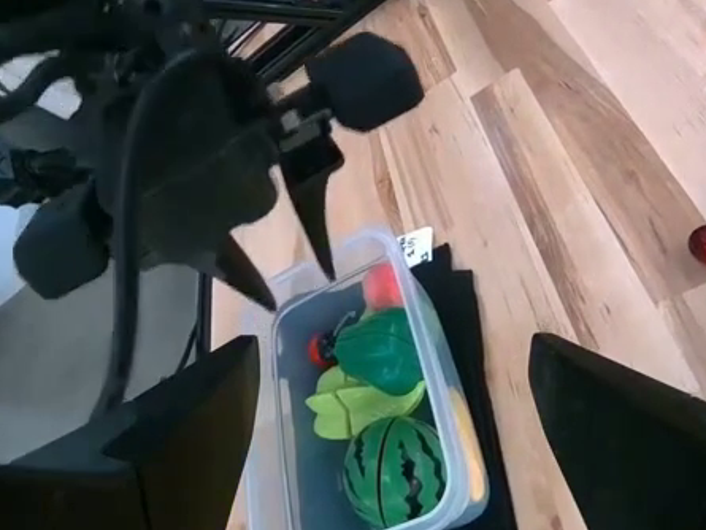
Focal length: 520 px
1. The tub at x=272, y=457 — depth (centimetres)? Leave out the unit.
31.4
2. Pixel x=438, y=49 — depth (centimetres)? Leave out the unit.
47.7
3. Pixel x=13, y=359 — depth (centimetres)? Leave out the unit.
287.2
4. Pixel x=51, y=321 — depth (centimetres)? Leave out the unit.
278.2
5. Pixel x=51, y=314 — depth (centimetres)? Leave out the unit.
282.3
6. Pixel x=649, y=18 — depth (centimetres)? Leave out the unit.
35.4
